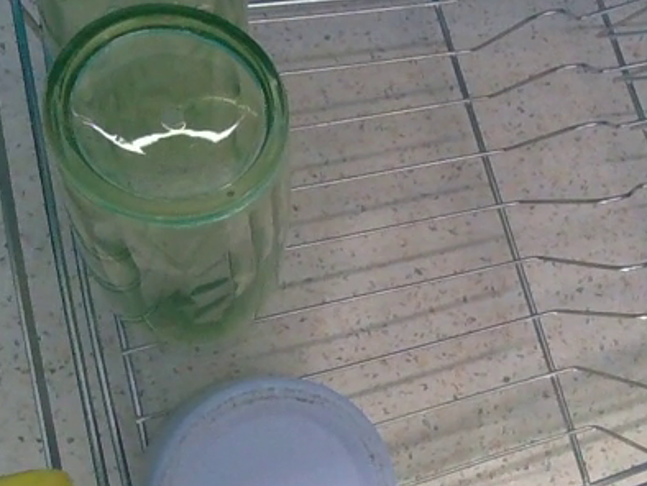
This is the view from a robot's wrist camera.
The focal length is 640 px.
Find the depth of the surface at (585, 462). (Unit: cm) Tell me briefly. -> The depth is 32.5 cm.
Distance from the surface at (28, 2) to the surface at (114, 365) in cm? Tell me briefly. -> My estimate is 19.1 cm.
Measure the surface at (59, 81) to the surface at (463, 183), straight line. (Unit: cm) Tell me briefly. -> It's about 24.3 cm.
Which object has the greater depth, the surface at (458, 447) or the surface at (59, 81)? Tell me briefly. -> The surface at (458, 447) is more distant.
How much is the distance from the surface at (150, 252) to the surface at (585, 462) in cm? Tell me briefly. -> Just about 26.3 cm.
